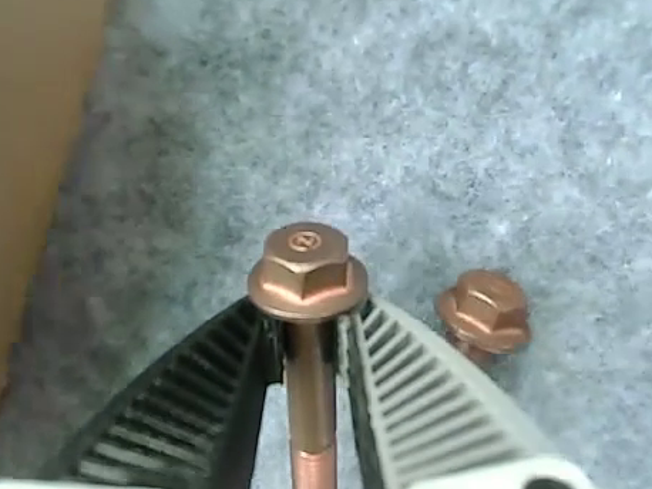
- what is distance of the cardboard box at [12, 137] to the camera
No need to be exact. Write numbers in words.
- Eleven centimetres
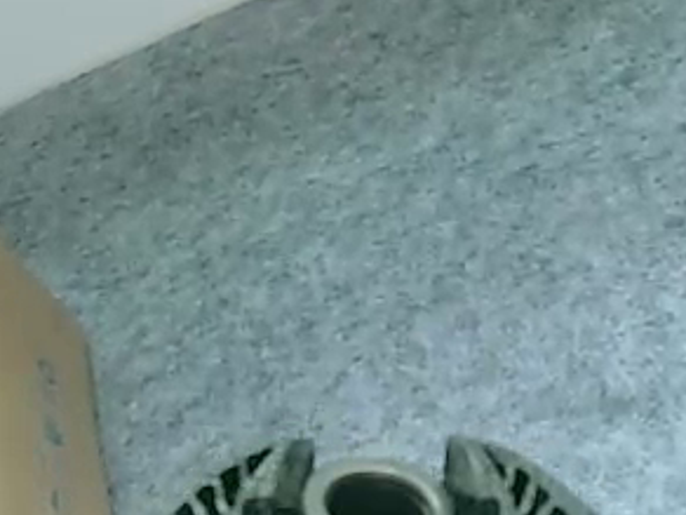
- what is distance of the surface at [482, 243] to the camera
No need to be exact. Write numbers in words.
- Twenty-nine centimetres
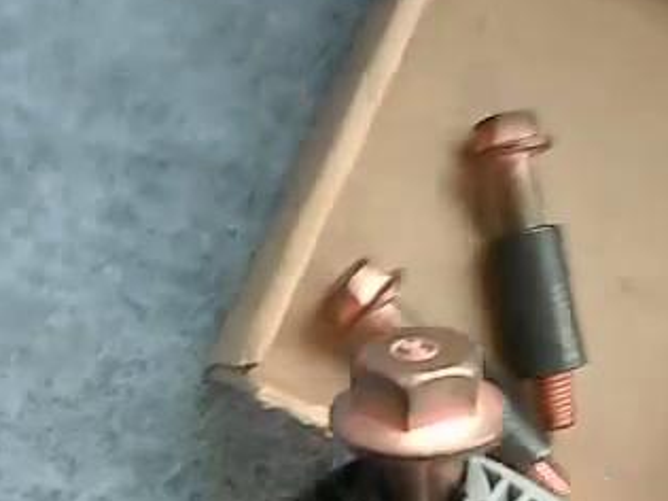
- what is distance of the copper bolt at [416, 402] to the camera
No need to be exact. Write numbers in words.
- Eleven centimetres
